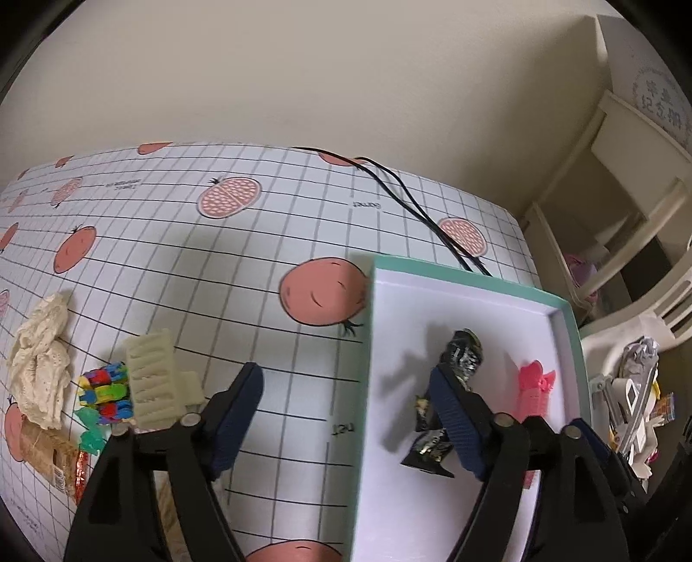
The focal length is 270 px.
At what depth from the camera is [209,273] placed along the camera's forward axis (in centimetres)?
19.7

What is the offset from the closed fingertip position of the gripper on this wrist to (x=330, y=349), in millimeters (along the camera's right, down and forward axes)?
(-9, 2, 55)

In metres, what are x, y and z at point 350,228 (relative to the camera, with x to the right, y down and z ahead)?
(0.007, -0.066, 0.249)

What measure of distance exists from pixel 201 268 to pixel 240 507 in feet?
0.603

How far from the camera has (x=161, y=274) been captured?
188 mm

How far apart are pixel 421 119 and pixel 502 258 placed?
0.746 ft

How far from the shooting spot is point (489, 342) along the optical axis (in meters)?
0.205

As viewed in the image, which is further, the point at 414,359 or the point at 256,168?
the point at 256,168

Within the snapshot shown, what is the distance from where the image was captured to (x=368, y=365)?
0.155 meters

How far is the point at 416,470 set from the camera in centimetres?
14.7

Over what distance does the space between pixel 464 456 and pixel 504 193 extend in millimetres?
462

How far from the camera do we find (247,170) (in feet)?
0.886

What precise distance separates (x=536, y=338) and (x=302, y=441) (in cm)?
24.1

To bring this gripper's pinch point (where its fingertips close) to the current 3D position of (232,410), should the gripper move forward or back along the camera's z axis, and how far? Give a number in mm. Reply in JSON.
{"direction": "back", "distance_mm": 58}

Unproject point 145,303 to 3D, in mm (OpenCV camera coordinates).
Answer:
(-161, 5, 172)

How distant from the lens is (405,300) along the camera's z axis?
21.1cm

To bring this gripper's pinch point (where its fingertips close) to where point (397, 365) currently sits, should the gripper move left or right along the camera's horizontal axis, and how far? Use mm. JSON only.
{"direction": "right", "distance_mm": 39}

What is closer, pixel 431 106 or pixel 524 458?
pixel 524 458

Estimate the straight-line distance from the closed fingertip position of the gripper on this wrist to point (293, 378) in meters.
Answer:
0.055

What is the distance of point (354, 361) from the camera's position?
18.4 centimetres

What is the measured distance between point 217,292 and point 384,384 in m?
0.143

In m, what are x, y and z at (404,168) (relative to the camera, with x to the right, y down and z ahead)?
(0.099, -0.207, 0.385)

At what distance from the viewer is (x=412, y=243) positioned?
254mm

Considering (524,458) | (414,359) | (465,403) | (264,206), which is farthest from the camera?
(264,206)

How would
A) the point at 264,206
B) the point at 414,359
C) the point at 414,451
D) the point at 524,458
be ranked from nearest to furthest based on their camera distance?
1. the point at 524,458
2. the point at 414,451
3. the point at 414,359
4. the point at 264,206

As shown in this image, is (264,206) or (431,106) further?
(431,106)

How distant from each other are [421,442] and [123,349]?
221mm
